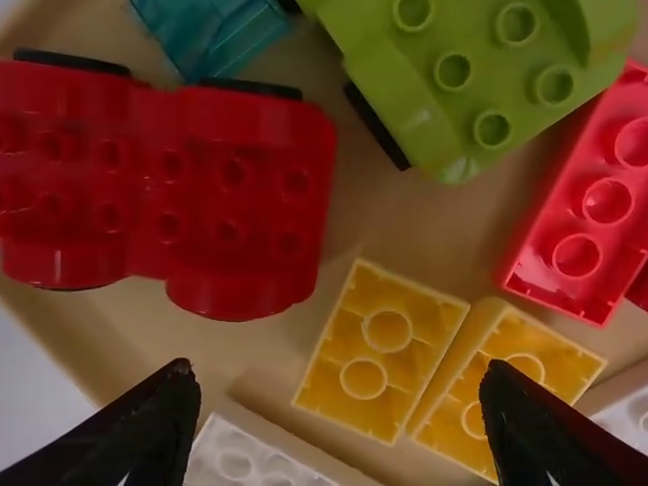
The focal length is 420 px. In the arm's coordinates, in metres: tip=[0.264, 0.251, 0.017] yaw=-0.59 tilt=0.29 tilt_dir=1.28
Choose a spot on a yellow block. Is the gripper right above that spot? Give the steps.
Yellow block: pixel (392, 328)
Where the gripper would land: (344, 339)
Error right in the picture ≈ 0.014 m
Error up in the picture ≈ 0.004 m
Picture right, in the arm's axes = (cos(yaw), sin(yaw)) = (cos(-0.59), sin(-0.59)) = (0.831, -0.556)
Picture up, in the arm's axes = (-sin(yaw), cos(yaw)) = (0.556, 0.831)
Move = error right × picture right + error up × picture up = 0.014 × (0.831, -0.556) + 0.004 × (0.556, 0.831) = (0.014, -0.004) m
Goal = tip + move = (0.264, 0.251) + (0.014, -0.004) = (0.278, 0.247) m
Distance to move = √(0.014² + (-0.004)²) = 0.015 m
Lined up (within 0.02 m)? 0.015 < 0.02, so yes
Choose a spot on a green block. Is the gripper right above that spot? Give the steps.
Green block: pixel (469, 59)
Where the gripper would land: (344, 339)
Error right in the picture ≈ 0.030 m
Error up in the picture ≈ 0.072 m
Picture right, in the arm's axes = (cos(yaw), sin(yaw)) = (cos(-0.59), sin(-0.59)) = (0.831, -0.556)
Picture up, in the arm's axes = (-sin(yaw), cos(yaw)) = (0.556, 0.831)
Move = error right × picture right + error up × picture up = 0.030 × (0.831, -0.556) + 0.072 × (0.556, 0.831) = (0.065, 0.043) m
Goal = tip + move = (0.264, 0.251) + (0.065, 0.043) = (0.329, 0.294) m
Distance to move = √(0.065² + 0.043²) = 0.078 m
Lined up (within 0.02 m)? 0.078 ≥ 0.02, so no
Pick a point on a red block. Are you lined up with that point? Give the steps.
Red block: pixel (194, 188)
Where the gripper would land: (344, 339)
Error right in the picture ≈ -0.036 m
Error up in the picture ≈ 0.042 m
Picture right, in the arm's axes = (cos(yaw), sin(yaw)) = (cos(-0.59), sin(-0.59)) = (0.831, -0.556)
Picture up, in the arm's axes = (-sin(yaw), cos(yaw)) = (0.556, 0.831)
Move = error right × picture right + error up × picture up = -0.036 × (0.831, -0.556) + 0.042 × (0.556, 0.831) = (-0.007, 0.055) m
Goal = tip + move = (0.264, 0.251) + (-0.007, 0.055) = (0.257, 0.306) m
Distance to move = √((-0.007)² + 0.055²) = 0.055 m
Lined up (within 0.02 m)? 0.055 ≥ 0.02, so no
